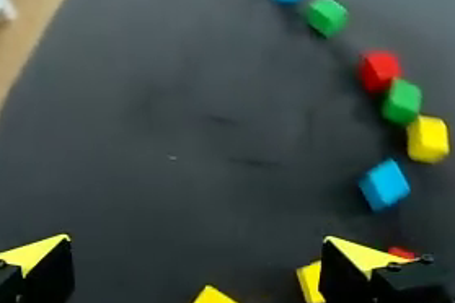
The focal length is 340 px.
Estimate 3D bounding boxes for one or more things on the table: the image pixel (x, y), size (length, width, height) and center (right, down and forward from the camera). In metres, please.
blue cube: [385, 184], [0.037, 0.036, 0.030], [0.137, 0.035, 0.284] m
yellow cube: [428, 137], [0.037, 0.034, 0.031], [0.195, -0.005, 0.298] m
green cube: [401, 105], [0.037, 0.037, 0.031], [0.175, -0.043, 0.314] m

